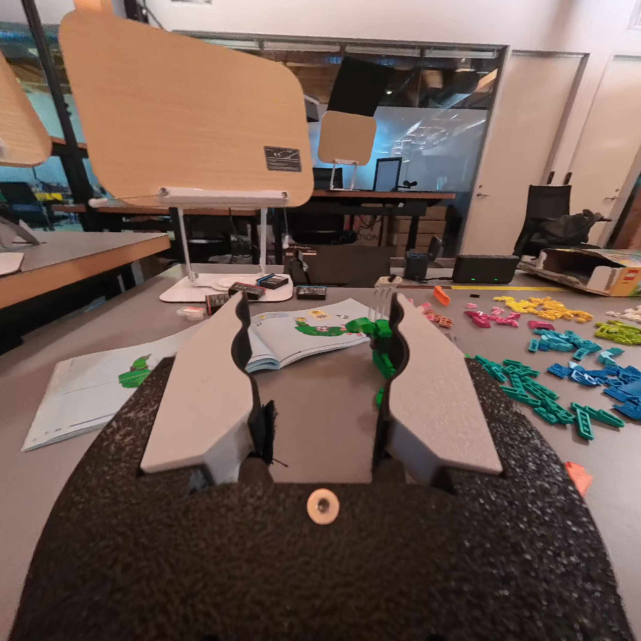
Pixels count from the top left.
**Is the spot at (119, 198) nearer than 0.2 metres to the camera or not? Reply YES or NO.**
NO

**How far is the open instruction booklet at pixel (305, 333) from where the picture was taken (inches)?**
13.8 inches

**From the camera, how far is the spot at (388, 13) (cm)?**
290.2 centimetres

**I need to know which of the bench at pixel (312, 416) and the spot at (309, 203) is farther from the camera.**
The spot at (309, 203)

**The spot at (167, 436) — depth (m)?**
0.065 metres

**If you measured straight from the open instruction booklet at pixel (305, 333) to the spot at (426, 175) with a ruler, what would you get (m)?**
4.121 metres

